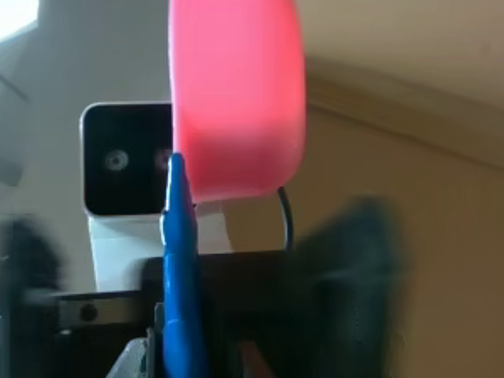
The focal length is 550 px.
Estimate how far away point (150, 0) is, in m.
2.478
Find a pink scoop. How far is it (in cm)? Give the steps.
Location: (232, 21)
Opposite edges: (172, 80), (303, 75)
Apparent size = √((303 − 172)² + (80 − 75)²) = 131 px
Real size ≈ 3.5 cm
Distance = focal length × real size / apparent size = 550 × 3.5 / 131 = 14.7 cm
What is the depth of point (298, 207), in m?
1.007
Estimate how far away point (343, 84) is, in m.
1.067
